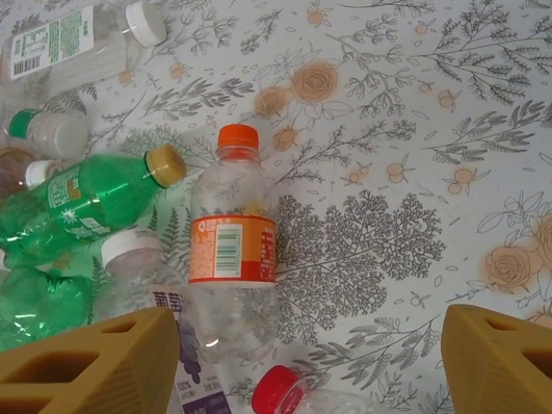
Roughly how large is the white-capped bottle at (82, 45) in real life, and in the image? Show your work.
Physical size ≈ 16.0 cm
Endpoints: (2, 73), (163, 19)
Size in the image = √((163 - 2)² + (73 - 19)²) = 170 px
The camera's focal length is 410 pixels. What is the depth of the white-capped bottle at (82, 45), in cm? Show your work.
Depth = focal length · physical size / size in the image = 410 · 16.0 / 170 = 38.6 cm
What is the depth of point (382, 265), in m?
0.28
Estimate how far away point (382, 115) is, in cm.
31.8
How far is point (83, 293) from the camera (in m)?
0.30
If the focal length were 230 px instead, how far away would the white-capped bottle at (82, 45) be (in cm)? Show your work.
Depth = focal length · physical size / size in the image = 230 · 16.0 / 170 = 21.6 cm
